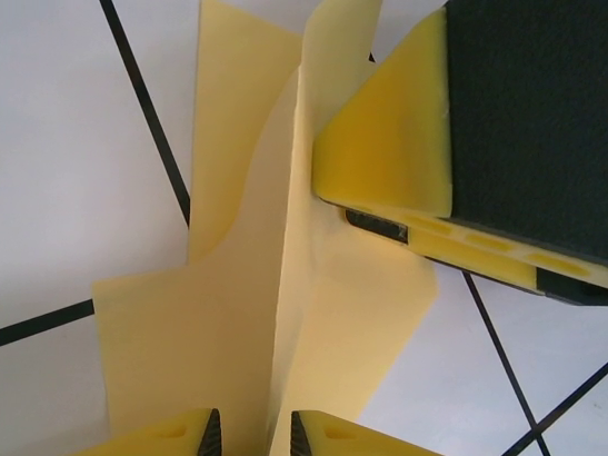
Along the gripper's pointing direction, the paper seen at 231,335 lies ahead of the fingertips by 1.3 inches.
